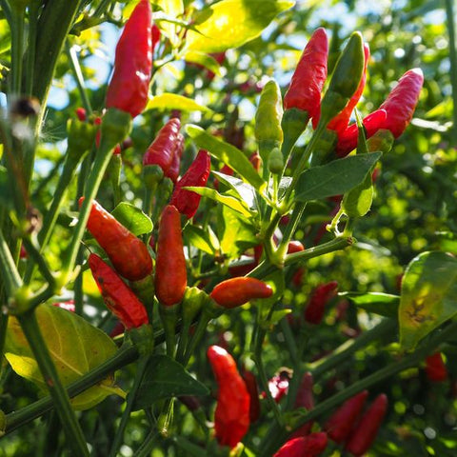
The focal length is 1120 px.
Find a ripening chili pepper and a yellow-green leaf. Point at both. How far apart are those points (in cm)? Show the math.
Ripening chili pepper: at (228, 398), depth ≈ 36.5 cm
Yellow-green leaf: at (64, 352), depth ≈ 35.2 cm
Difference in the image plane ≈ 5.4 cm
Depth difference = 36.5 − 35.2 = 1.3 cm
Distance = √(difference in the image plane² + depth difference²) = √(5.4² + 1.3²) = 5.6 cm
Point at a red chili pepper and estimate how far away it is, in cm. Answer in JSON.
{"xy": [169, 259], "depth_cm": 34.6}
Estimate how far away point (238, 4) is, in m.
0.381
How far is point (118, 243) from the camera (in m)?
0.339
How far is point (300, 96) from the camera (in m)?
0.358
